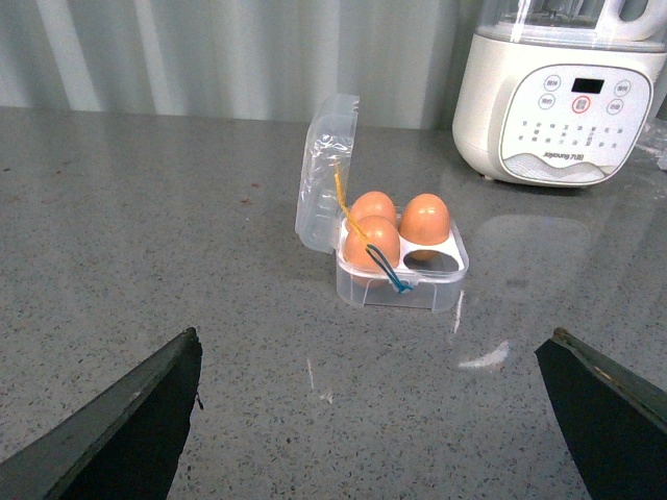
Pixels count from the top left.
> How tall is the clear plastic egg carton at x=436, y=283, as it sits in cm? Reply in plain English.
Its top is 3.7 cm up.
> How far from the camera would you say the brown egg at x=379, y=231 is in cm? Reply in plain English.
29.7 cm or so.
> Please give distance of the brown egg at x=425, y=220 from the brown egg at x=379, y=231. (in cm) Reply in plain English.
Close to 4.9 cm.
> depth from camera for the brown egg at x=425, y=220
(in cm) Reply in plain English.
Estimated at 32.5 cm.
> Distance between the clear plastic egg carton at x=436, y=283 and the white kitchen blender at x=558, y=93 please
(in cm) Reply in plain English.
It comes to 29.3 cm.
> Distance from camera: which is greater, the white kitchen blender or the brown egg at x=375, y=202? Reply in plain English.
The white kitchen blender, by depth.
